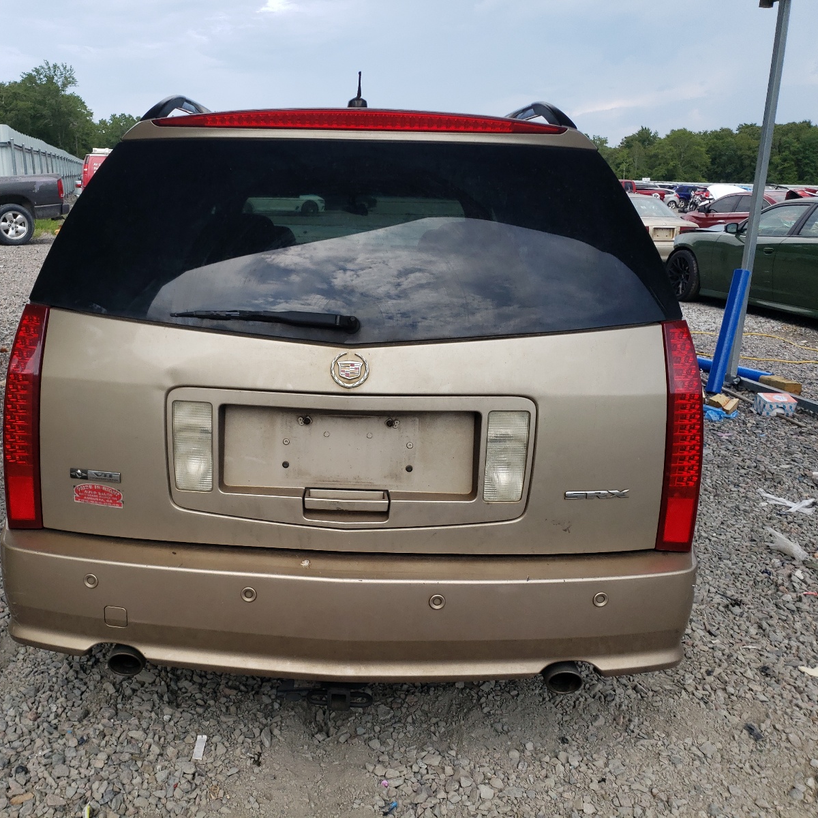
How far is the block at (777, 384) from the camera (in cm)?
642.8
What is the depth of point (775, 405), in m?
5.80
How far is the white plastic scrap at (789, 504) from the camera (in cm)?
415.2
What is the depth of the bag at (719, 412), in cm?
566.6
